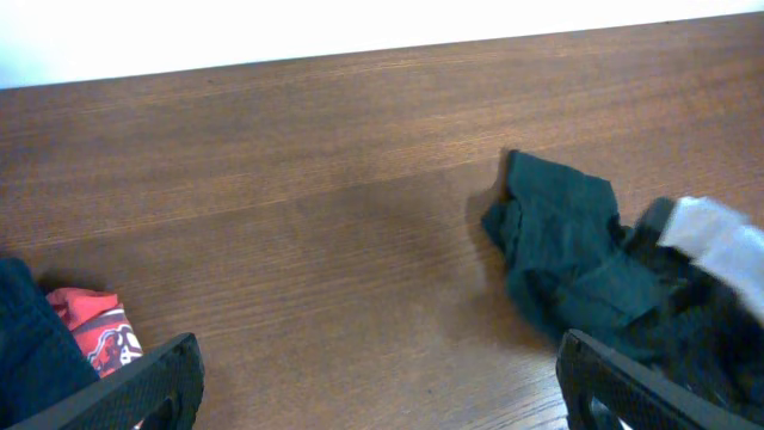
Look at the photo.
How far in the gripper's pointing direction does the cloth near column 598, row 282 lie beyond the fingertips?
10.1 in.
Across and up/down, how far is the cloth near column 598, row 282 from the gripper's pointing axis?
Right by 8.7 in and down by 6.5 in.
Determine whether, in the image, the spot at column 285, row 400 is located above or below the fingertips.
Below.
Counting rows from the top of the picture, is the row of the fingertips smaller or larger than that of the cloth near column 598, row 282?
Larger.
